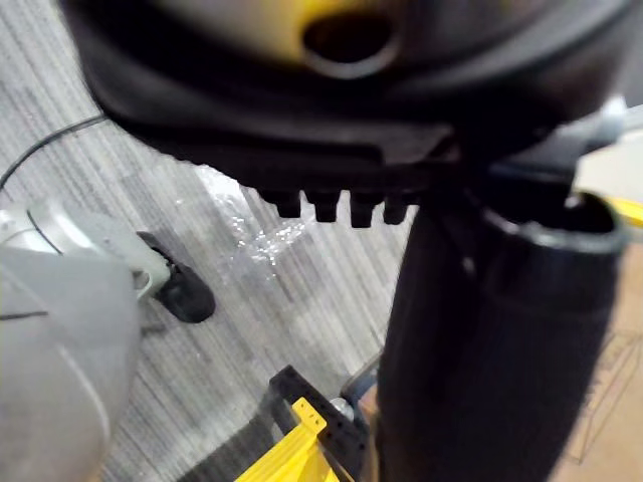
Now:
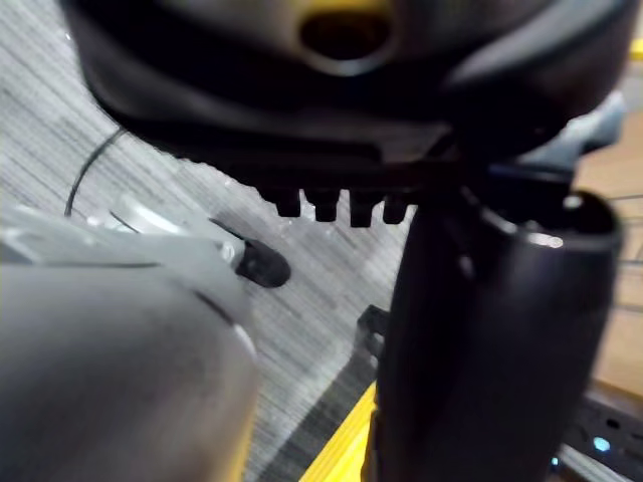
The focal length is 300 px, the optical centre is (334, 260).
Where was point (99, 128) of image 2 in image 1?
[63, 109]
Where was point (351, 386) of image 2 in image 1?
[241, 452]
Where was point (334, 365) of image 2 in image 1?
[229, 424]
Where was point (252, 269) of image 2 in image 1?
[173, 297]
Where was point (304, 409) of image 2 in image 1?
[180, 470]
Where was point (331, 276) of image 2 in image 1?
[256, 325]
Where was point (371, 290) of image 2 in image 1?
[294, 349]
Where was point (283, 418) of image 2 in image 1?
[151, 476]
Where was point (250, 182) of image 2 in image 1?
on the gripper
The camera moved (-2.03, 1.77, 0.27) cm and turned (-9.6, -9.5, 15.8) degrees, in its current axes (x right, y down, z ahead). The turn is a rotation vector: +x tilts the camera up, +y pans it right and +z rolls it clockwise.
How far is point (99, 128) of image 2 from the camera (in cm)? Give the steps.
Same point in image 1: (63, 109)
Lens distortion: small
Without the rotation = (63, 109) rotated by (9.6, 9.5, -15.8) degrees = (92, 139)
Parallax in y = 139 − 128 = 11 px
Pixels from centre = 139 − 260 = -121 px
Depth = (focal length × move down − pixels from centre × move ahead) / parallax = (300 × 1.77 − (-121) × 0.27) / 11 = (531 − (-32.67)) / 11 = 563.67 / 11 = 51.2 cm
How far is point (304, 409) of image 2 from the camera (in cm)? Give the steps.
Same point in image 1: (180, 470)
Lens distortion: small
Without the rotation = (180, 470) rotated by (9.6, 9.5, -15.8) degrees = (296, 417)
Parallax in x = 296 − 304 = -8 px, too small to triangulate
Depth ≈ 66.1 cm
